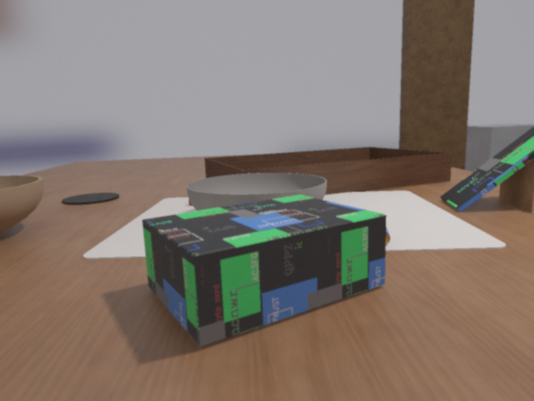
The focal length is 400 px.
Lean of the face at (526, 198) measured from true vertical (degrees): 0°
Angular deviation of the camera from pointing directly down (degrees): 79°
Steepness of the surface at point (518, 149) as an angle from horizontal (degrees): 39°
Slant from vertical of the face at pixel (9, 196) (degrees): 5°
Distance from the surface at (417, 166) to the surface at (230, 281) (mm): 552 millimeters
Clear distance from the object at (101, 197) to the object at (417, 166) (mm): 165 millimeters
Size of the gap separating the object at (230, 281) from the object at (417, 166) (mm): 228 millimeters
